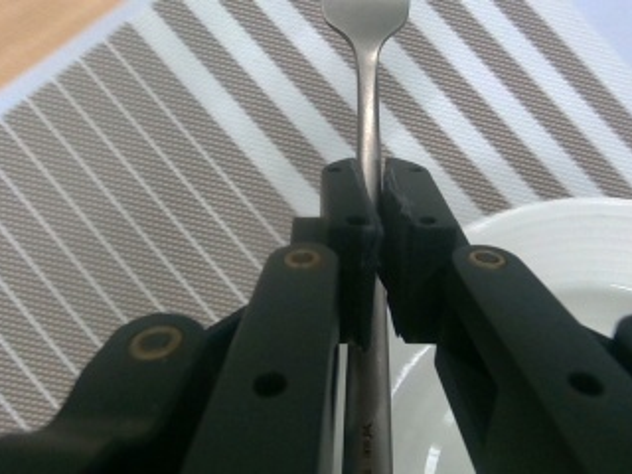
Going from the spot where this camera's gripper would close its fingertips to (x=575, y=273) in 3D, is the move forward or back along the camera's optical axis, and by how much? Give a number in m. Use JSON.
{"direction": "forward", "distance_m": 0.030}

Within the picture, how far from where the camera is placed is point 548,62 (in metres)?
0.177

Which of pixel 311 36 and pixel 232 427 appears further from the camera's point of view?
pixel 311 36

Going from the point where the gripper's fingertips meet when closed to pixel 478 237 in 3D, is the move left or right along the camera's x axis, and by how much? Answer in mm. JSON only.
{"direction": "right", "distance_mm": 40}

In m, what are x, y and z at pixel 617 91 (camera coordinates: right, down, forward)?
(0.130, -0.063, 0.176)

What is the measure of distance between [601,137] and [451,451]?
14.1cm

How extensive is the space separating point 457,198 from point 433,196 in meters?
0.084

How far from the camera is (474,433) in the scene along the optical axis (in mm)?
70

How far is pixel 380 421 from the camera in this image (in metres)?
0.088

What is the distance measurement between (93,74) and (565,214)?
18.1cm

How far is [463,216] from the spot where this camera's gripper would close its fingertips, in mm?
77

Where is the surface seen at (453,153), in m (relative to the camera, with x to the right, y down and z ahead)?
(0.056, -0.034, 0.172)

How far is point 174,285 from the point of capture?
16.3 cm

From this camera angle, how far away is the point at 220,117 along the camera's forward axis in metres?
0.172

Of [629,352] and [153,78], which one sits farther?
[153,78]

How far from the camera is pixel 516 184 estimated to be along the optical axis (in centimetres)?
17.0

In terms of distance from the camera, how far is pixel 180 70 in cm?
17.3

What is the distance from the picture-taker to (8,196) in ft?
0.546

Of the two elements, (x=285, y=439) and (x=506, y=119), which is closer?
(x=285, y=439)

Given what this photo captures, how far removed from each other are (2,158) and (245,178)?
0.091 meters

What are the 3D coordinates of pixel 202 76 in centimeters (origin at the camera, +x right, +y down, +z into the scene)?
(-4.5, -6.4, 17.3)

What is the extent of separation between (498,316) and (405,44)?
14.7 cm

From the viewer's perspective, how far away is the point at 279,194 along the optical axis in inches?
6.62

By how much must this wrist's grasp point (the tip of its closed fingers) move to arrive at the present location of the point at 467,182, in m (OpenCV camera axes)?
(0.050, -0.017, 0.063)

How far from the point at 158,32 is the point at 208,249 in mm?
90
